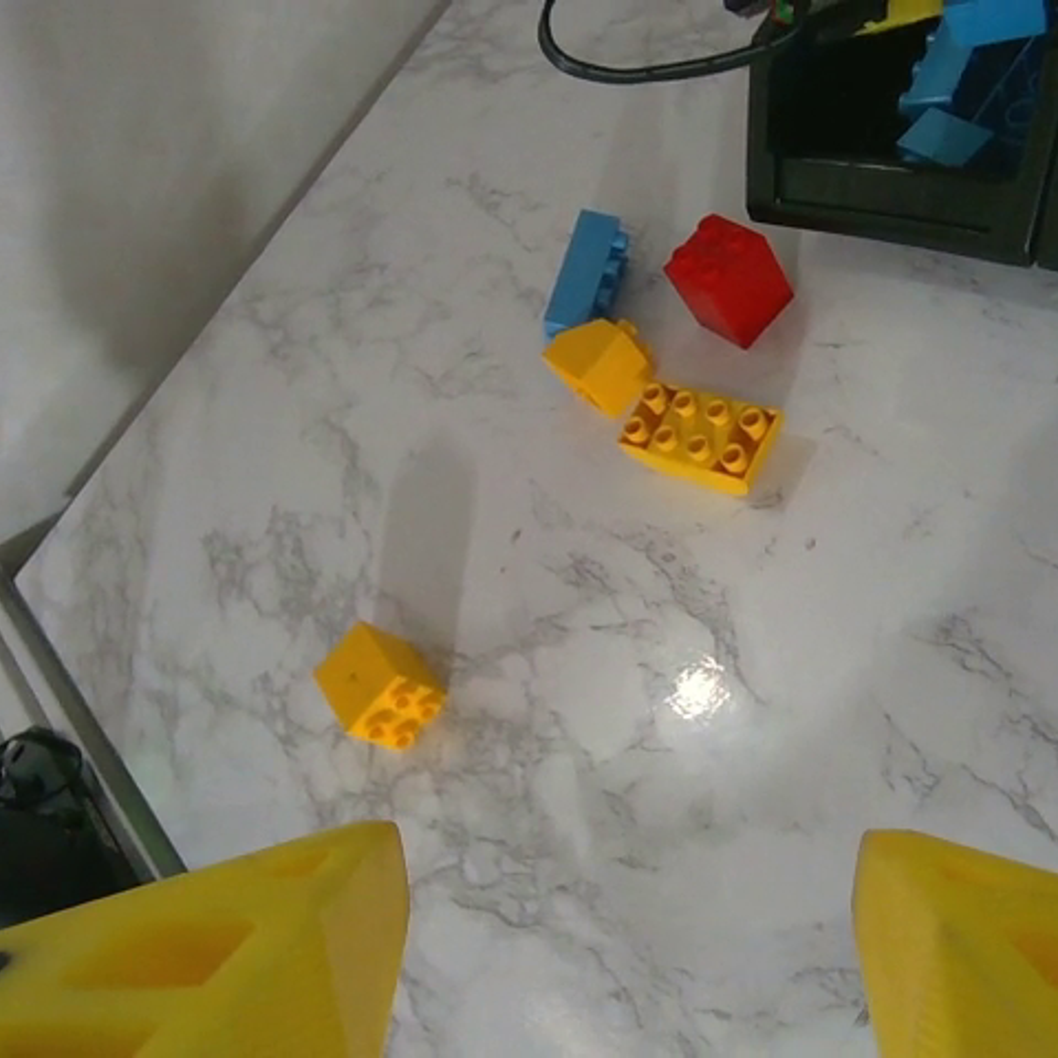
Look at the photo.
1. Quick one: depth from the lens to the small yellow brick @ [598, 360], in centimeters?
Approx. 36.2 centimeters.
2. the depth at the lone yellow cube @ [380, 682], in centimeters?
Approx. 34.3 centimeters.
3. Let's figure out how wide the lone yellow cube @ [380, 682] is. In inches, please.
Approx. 2.0 inches.
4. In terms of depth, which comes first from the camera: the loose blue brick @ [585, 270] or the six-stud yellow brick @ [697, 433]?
The six-stud yellow brick.
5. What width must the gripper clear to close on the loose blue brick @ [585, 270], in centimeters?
Approx. 2.7 centimeters.
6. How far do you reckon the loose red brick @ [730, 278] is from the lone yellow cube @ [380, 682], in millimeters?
Approx. 211 millimeters.
